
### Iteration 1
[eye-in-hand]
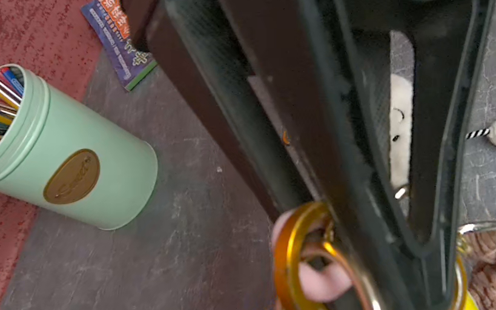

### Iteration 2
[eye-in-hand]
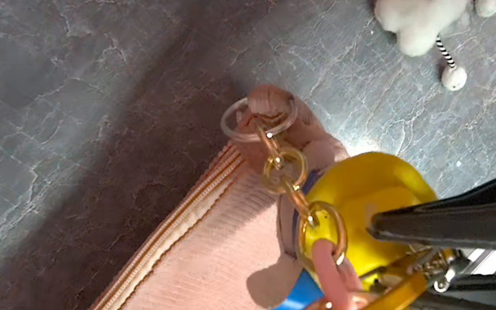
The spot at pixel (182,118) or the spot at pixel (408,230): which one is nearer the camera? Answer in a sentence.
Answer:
Of the spot at pixel (182,118) and the spot at pixel (408,230), the camera is closer to the spot at pixel (408,230).
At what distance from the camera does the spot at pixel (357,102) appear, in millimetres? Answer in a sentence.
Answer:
The z-distance from the camera to the spot at pixel (357,102) is 326 mm.
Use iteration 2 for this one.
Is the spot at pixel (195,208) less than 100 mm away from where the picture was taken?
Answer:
nope
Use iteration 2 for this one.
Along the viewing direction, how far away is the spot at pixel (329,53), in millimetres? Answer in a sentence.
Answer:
The spot at pixel (329,53) is at a depth of 314 mm.
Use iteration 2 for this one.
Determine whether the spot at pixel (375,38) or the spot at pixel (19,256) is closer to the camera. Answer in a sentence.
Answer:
Of the spot at pixel (375,38) and the spot at pixel (19,256), the lower depth value goes to the spot at pixel (19,256).
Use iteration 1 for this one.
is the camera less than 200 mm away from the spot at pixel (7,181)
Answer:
nope
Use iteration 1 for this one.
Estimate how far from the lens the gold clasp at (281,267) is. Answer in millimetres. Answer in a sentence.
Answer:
The gold clasp at (281,267) lies at roughly 88 mm from the camera.
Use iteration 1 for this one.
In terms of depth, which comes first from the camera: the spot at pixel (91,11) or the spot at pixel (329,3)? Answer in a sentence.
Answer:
Of the spot at pixel (91,11) and the spot at pixel (329,3), the shallower in depth is the spot at pixel (329,3).
